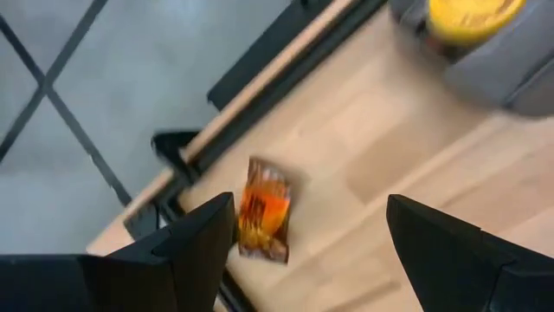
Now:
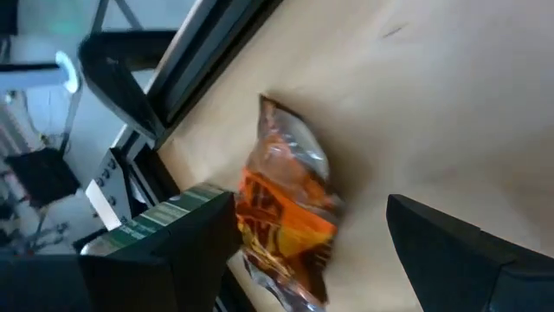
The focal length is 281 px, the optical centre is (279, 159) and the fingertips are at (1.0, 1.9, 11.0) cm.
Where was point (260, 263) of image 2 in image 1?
[251, 245]
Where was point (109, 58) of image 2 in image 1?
[168, 142]
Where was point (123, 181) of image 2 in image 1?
[155, 217]
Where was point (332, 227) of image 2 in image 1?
[288, 203]
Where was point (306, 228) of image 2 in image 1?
[276, 212]
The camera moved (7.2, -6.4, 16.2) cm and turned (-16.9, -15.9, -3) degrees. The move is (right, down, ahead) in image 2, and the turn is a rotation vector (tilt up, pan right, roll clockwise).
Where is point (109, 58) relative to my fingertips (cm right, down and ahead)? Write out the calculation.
Same point in image 1: (168, 142)
Lens distortion: small
With the camera's turn undone = (168, 142) rotated by (16.9, 15.9, 3) degrees = (251, 55)
Parallax in x = 251 - 109 = 142 px
Pixels from centre = 251 - 279 = -28 px
Depth = (focal length × move right - pixels from centre × move ahead) / parallax = (281 × 7.2 - (-28) × 16.2) / 142 = (2023.2 - (-453.6)) / 142 = 2476.8 / 142 = 17.4 cm
Right of the camera ≈ -10.7 cm
Down from the camera ≈ -6.3 cm
From the fingertips = (right, down, depth) - fingertips = (-10.7, -6.3, 17.4) - (1.0, 1.9, 11.0) = (-11.7, -8.2, 6.4) cm
Is that point where the fingertips would close? no
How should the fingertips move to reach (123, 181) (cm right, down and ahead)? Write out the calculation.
Same point in image 1: (155, 217)
Lens distortion: small
With the camera's turn undone = (155, 217) rotated by (16.9, 15.9, 3) degrees = (241, 128)
Parallax in x = 241 - 123 = 118 px
Pixels from centre = 241 - 279 = -38 px
Depth = (focal length × move right - pixels from centre × move ahead) / parallax = (281 × 7.2 - (-38) × 16.2) / 118 = (2023.2 - (-615.6)) / 118 = 2638.8 / 118 = 22.4 cm
Right of the camera ≈ -12.6 cm
Down from the camera ≈ 1.8 cm
From the fingertips = (right, down, depth) - fingertips = (-12.6, 1.8, 22.4) - (1.0, 1.9, 11.0) = (-13.6, -0.1, 11.4) cm
Is that point where the fingertips would close? no
